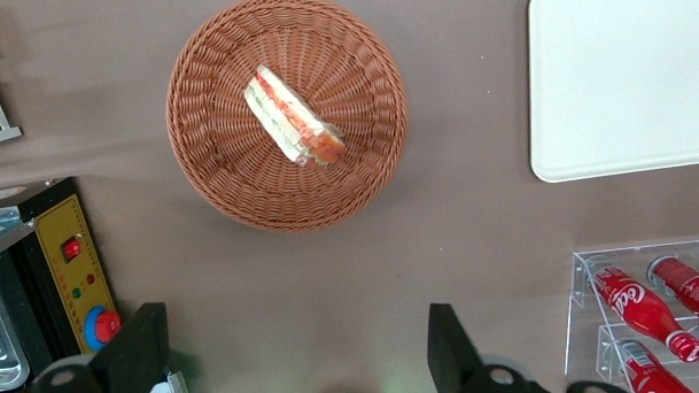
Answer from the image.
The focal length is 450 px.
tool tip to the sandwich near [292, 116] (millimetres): 350
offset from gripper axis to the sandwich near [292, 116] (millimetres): left: 33; up: 53
